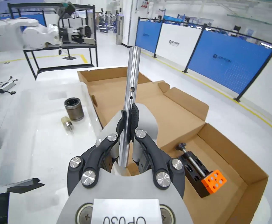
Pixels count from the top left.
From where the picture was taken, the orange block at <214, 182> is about 8.5 in away.
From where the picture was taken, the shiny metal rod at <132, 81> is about 4.7 in away.
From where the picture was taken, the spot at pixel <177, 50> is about 112.4 in away.
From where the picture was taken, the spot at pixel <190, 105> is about 14.9 in away.
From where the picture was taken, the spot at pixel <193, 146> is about 13.0 in away.
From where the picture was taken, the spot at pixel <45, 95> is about 13.6 in away.
